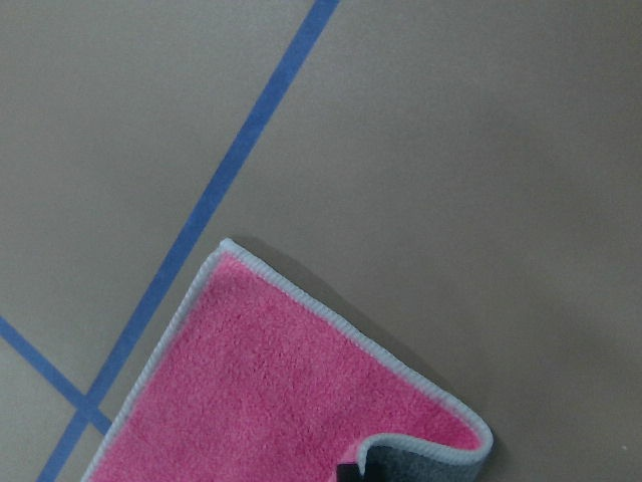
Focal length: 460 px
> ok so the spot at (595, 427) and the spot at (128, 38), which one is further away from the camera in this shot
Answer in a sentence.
The spot at (128, 38) is deeper.
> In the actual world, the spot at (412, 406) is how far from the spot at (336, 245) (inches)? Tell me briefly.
Roughly 3 inches in a straight line.
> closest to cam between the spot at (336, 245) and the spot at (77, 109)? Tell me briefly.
Going with the spot at (336, 245).
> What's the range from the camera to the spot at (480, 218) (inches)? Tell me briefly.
Depth: 8 inches.
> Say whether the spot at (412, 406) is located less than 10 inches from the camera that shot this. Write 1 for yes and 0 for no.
1
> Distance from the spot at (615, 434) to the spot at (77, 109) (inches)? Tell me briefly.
Just about 12 inches.
